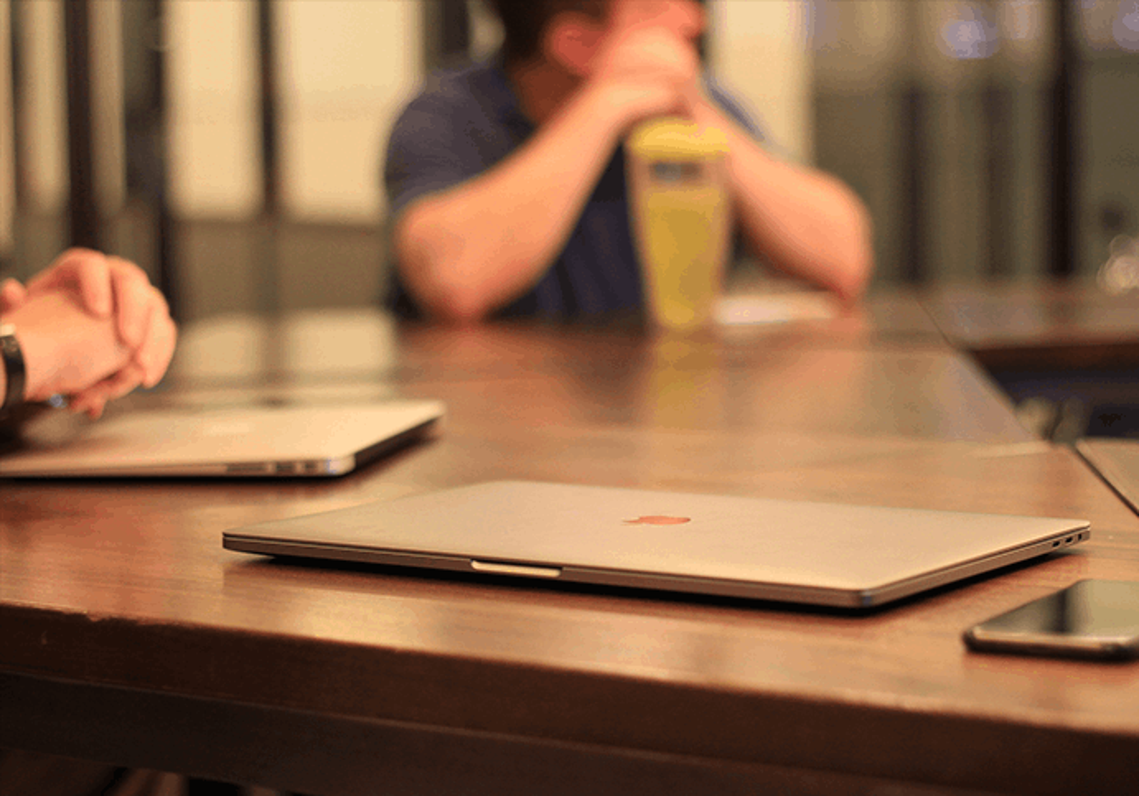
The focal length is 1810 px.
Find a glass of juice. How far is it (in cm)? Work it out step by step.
Location: (679, 218)
Edge pixels: (674, 119), (686, 328)
Size in the image = √((686 - 674)² + (328 - 119)²) = 209 px
True size ≈ 17.7 cm
Distance = focal length · true size / size in the image = 1810 · 17.7 / 209 = 153.3 cm
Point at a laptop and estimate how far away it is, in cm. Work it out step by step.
Location: (671, 541)
Edge pixels: (223, 534), (1080, 541)
Size in the image = √((1080 - 223)² + (541 - 534)²) = 857 px
True size ≈ 38.3 cm
Distance = focal length · true size / size in the image = 1810 · 38.3 / 857 = 80.9 cm
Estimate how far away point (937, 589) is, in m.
0.79
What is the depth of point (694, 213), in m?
1.52
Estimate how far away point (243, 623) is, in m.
0.78
